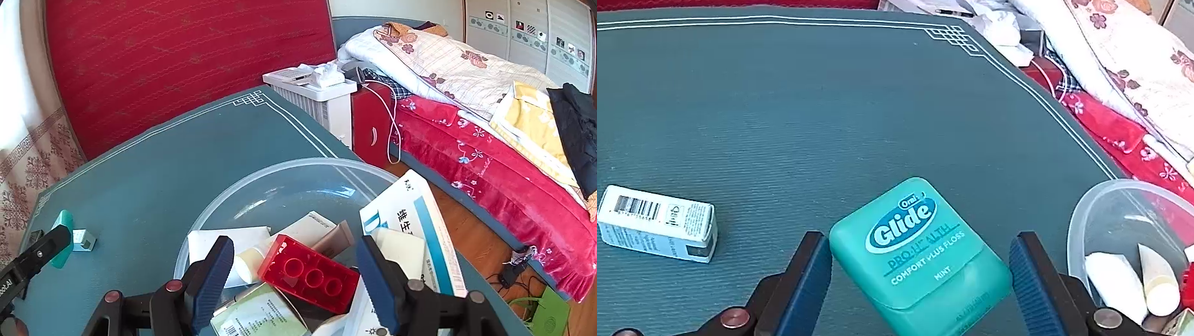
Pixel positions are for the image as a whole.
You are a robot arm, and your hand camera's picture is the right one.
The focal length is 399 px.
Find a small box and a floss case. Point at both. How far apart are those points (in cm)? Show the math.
Small box: pixel (657, 223), depth ≈ 16.0 cm
Floss case: pixel (922, 265), depth ≈ 10.4 cm
Gap across the image ≈ 12.7 cm
Depth gap = 16.0 − 10.4 = 5.6 cm
Total distance = √(gap across the image² + depth gap²) = √(12.7² + 5.6²) = 13.9 cm
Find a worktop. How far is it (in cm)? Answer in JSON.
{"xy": [795, 122], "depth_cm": 29.4}
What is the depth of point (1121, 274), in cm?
20.3
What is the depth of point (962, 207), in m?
0.278
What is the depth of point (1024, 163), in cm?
34.7
